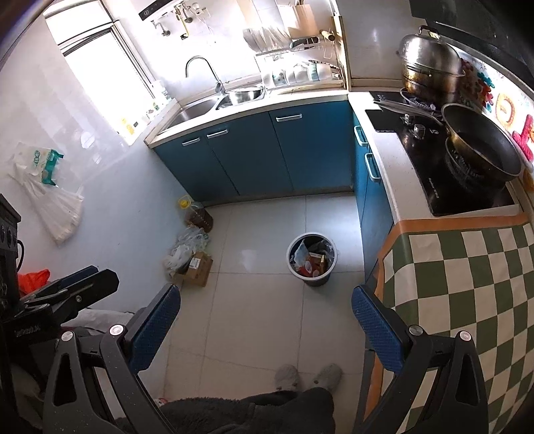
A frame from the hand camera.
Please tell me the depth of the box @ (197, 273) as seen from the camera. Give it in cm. about 124.1 cm
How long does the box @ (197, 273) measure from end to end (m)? about 0.219 m
